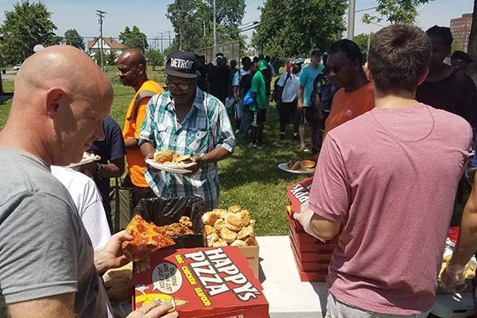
Is it the man carrying tray @ (187, 132) or the black plastic bag @ (175, 214) that's farther from the camera?
=> The man carrying tray.
What distance separates the red pizza box @ (307, 237) from the camera?
=> 225 centimetres.
Tell me which of the cardboard box of rolls @ (232, 232) and the happy's pizza box @ (199, 283) is more distant from the lens.
=> The cardboard box of rolls.
Can you estimate how long the happy's pizza box @ (199, 283) is?
=> 41 centimetres.
The slice of pizza @ (144, 238) — how wide is it in reality?
=> 14 centimetres.
